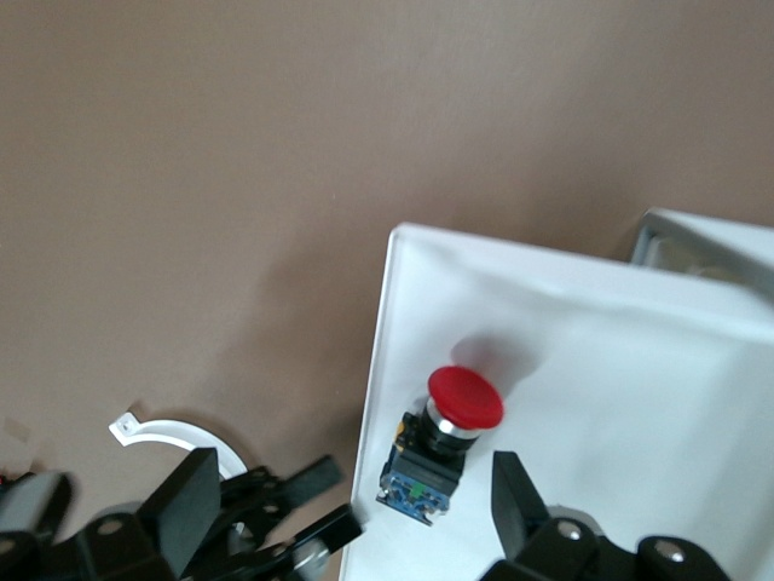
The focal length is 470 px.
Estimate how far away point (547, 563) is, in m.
0.094
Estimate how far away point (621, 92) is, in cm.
31.0
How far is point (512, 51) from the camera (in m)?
0.312
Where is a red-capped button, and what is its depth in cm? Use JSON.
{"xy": [468, 402], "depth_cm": 20.7}
